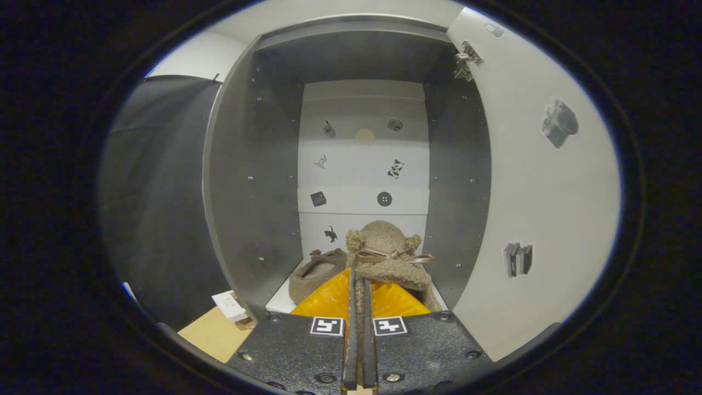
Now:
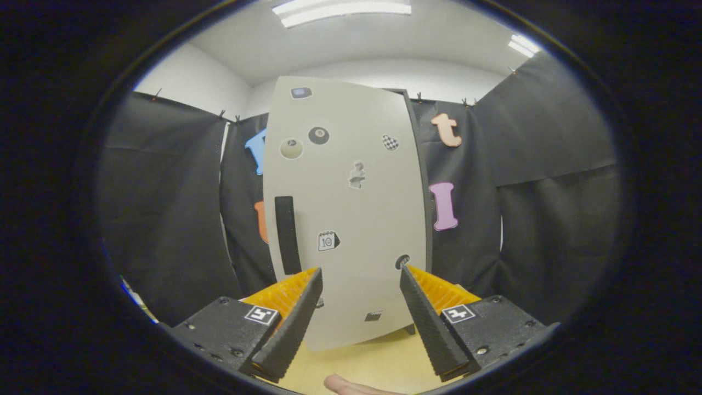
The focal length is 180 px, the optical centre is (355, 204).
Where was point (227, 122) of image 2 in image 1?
[220, 84]
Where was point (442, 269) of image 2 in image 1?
hidden
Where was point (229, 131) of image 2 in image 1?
[218, 93]
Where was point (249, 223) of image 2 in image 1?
hidden
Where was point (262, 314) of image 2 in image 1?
on the gripper
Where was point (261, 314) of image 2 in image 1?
on the gripper
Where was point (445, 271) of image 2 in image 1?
hidden
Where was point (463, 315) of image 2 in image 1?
on the gripper
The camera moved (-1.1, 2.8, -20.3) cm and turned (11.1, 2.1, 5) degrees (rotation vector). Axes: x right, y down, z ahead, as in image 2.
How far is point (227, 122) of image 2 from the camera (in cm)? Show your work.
Same point in image 1: (220, 84)
Lens distortion: too large to triangulate
Depth by eye ≈ 88.3 cm
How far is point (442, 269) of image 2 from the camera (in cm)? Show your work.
Same point in image 1: hidden, so can't triangulate
Depth by eye ≈ 82.6 cm
